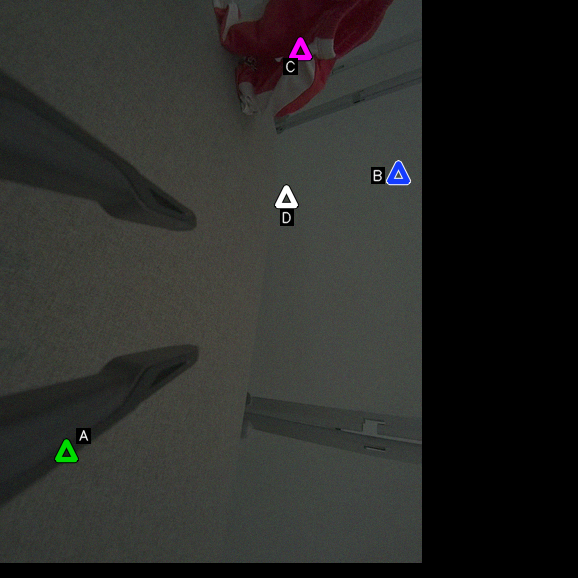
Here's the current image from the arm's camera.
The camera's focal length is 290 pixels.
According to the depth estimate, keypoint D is 925 mm from the camera.
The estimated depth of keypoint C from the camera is 326 mm.
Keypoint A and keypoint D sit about 957 mm from each other.
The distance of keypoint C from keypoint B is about 587 mm.
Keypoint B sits 757 mm from the camera.
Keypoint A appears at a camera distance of 62 mm.
